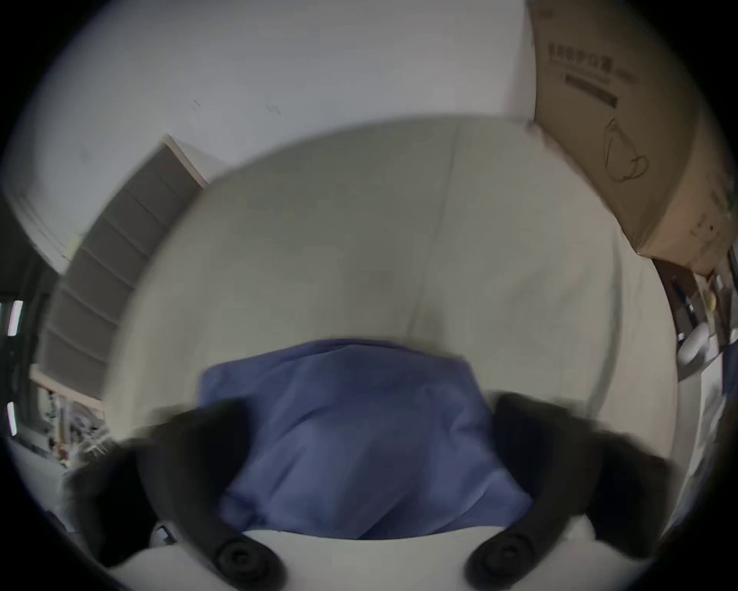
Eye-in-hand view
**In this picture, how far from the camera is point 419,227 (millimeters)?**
278 millimeters.

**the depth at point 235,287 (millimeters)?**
330 millimeters.

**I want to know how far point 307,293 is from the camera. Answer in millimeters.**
277 millimeters.

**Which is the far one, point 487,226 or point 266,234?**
Point 266,234.

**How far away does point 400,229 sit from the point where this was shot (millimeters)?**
286 millimeters.

